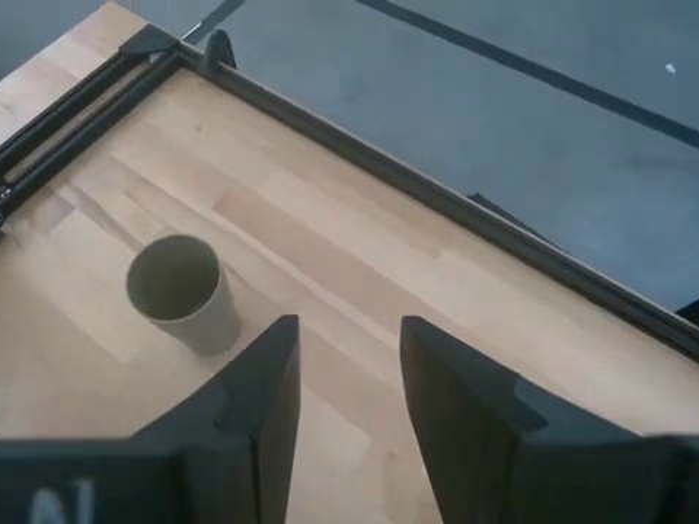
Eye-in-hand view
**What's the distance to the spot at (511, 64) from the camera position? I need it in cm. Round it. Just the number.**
189

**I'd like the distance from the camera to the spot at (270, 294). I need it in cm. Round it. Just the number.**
50

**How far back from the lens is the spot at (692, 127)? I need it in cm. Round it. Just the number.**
177

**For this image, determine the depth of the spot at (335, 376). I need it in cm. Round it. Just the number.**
46

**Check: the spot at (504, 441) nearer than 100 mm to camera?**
Yep

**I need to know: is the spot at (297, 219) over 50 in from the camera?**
Nope

